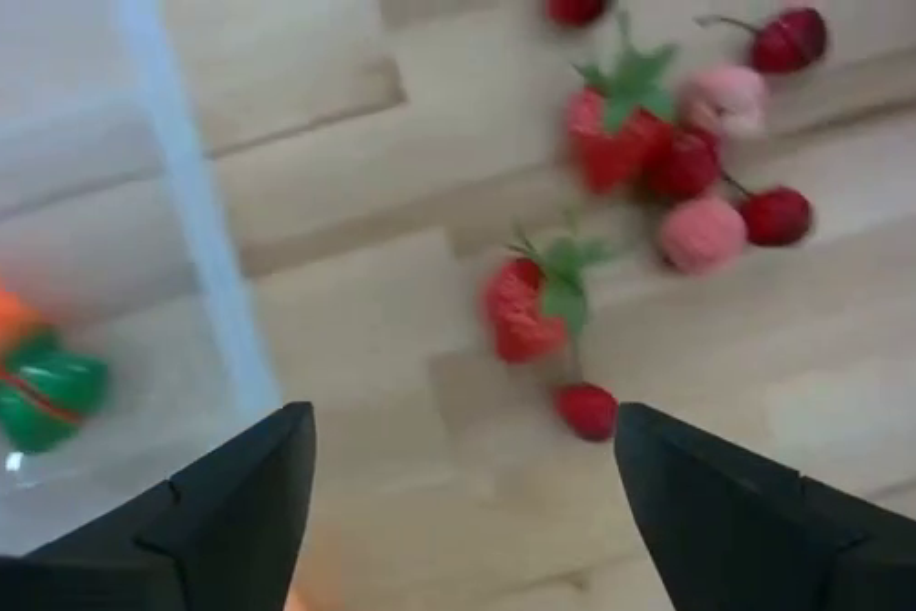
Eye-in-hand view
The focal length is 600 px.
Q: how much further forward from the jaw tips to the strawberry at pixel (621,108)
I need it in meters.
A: 0.094 meters.
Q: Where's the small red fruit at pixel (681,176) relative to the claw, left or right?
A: Right.
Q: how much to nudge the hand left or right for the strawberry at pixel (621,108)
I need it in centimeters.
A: Right 4.8 centimeters.
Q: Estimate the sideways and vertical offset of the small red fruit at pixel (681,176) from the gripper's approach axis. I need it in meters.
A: Right 0.072 meters / up 0.035 meters.
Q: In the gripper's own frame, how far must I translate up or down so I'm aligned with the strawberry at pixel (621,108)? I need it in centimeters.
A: Up 5.5 centimeters.
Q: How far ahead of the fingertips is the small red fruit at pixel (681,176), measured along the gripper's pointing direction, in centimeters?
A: 10.1 centimeters.
